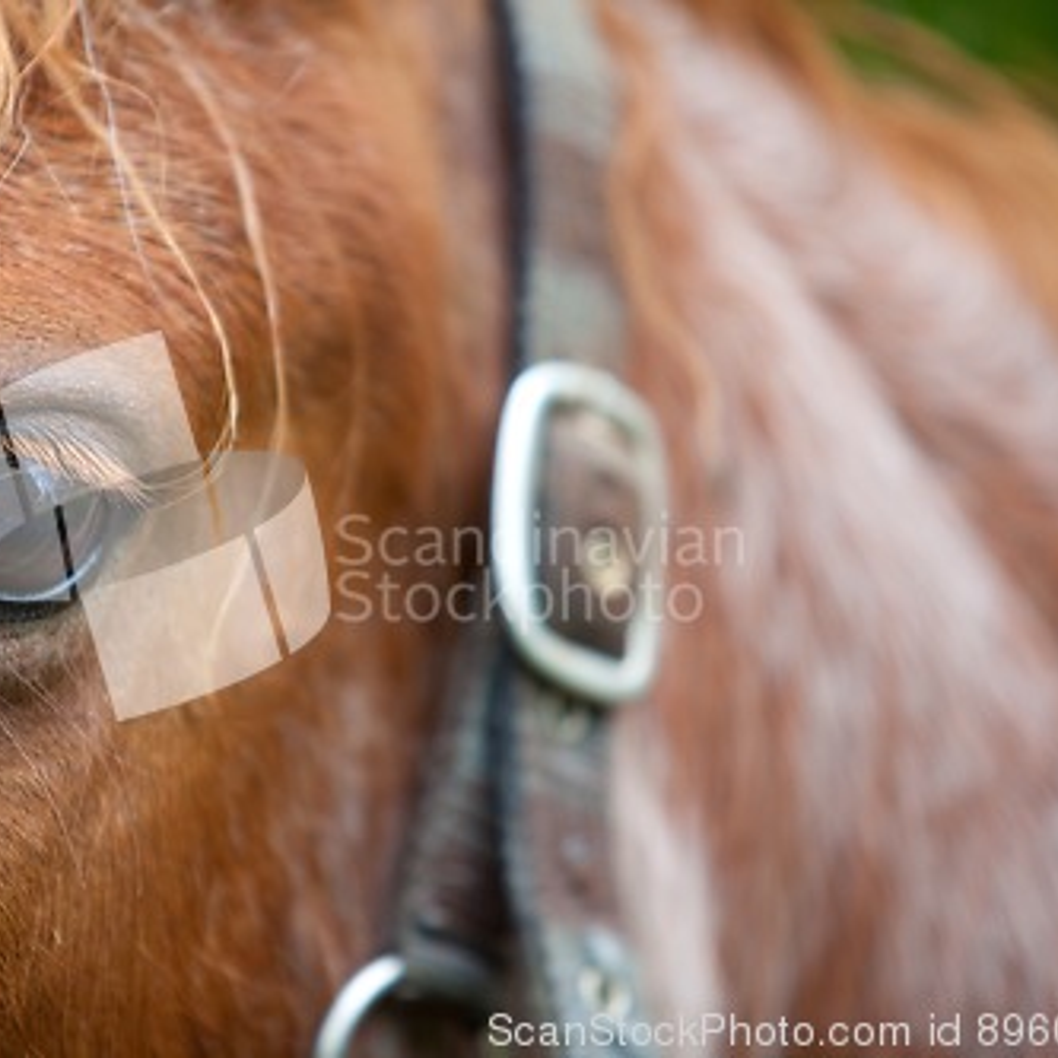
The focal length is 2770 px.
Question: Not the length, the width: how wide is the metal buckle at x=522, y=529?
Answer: 2.8 centimetres.

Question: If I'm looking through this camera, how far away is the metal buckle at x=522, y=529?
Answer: 43.9 centimetres.

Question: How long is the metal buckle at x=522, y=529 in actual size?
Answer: 5.4 centimetres.

